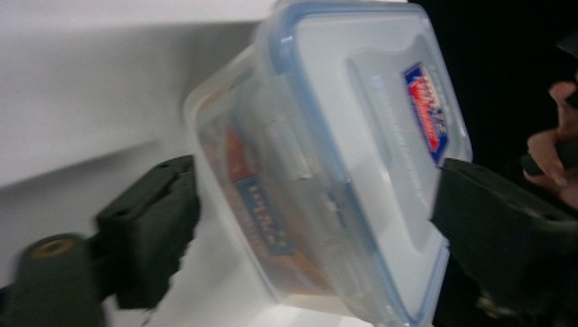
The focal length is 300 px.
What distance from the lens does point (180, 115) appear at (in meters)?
0.130

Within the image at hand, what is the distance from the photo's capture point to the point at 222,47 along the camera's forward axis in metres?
0.157

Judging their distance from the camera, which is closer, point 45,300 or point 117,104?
point 45,300

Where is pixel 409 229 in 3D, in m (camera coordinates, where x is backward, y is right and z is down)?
(-0.113, 0.046, 0.025)

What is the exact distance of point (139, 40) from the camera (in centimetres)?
12.4

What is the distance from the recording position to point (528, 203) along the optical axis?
0.066 m

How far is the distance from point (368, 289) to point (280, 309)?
0.223ft

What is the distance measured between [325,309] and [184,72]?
12.1 cm

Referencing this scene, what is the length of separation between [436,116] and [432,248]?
0.079 metres

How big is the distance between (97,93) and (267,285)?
0.109 metres

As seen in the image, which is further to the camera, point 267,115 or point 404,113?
point 404,113

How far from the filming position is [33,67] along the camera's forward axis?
3.74 inches

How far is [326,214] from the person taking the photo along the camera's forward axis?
0.091 m

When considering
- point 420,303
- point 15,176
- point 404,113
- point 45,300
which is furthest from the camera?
point 404,113

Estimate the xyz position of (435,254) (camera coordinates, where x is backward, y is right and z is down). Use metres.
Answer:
(-0.128, 0.064, 0.039)

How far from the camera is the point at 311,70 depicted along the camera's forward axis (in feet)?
0.292

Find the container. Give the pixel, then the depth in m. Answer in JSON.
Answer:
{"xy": [327, 169], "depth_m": 0.085}

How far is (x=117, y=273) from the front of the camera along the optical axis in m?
0.063
